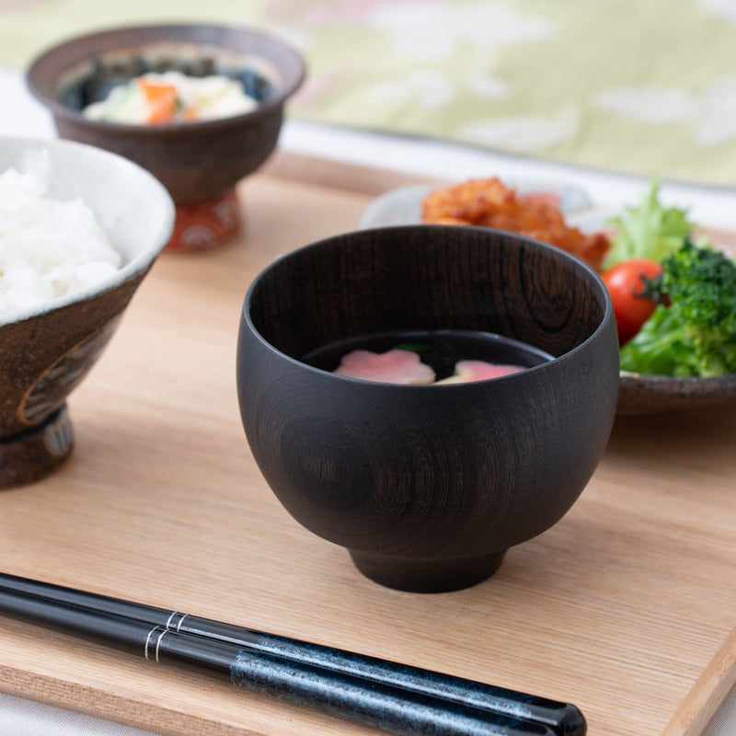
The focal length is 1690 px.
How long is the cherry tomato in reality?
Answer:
My estimate is 3.2 cm.
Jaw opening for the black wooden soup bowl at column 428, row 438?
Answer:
Close to 10.7 cm.
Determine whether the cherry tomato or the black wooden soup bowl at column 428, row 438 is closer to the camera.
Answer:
Closer: the black wooden soup bowl
